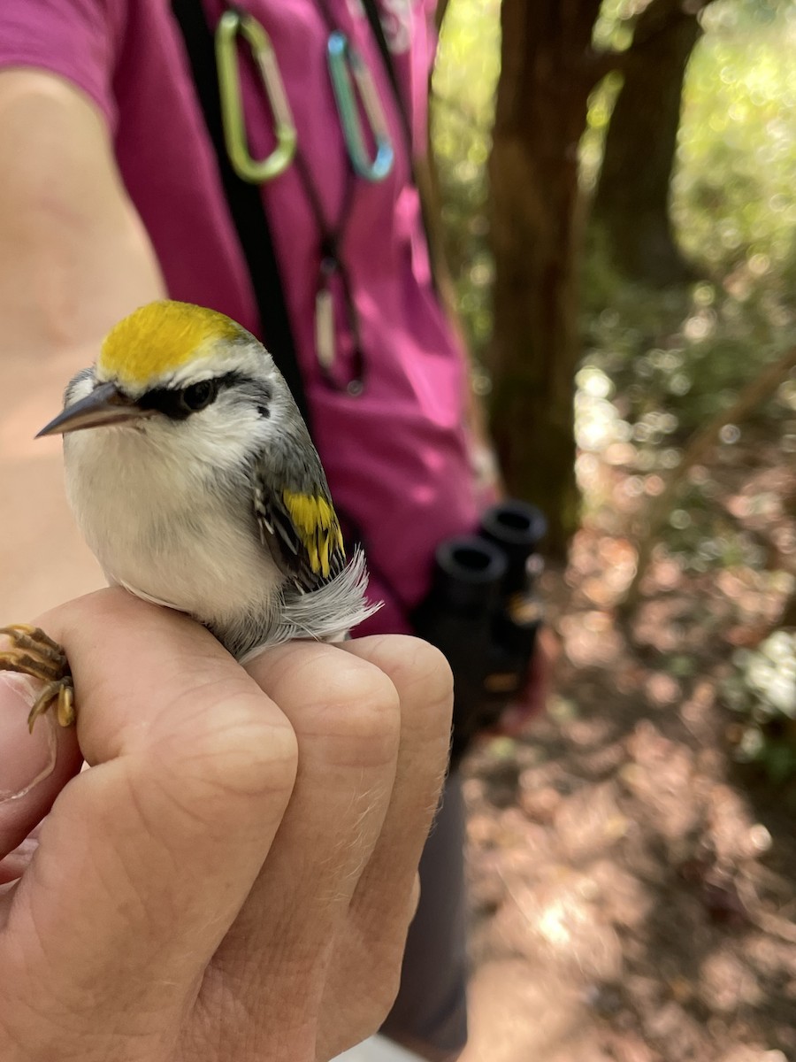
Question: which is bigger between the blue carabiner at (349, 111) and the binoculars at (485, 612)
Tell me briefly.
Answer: The binoculars, by longest dimension.

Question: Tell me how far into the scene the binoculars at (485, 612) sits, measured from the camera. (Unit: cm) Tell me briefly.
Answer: 52.5 cm or so.

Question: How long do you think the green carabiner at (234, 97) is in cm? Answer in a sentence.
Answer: It comes to about 7.1 cm.

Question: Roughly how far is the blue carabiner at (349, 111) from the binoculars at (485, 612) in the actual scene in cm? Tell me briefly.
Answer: About 25.0 cm.

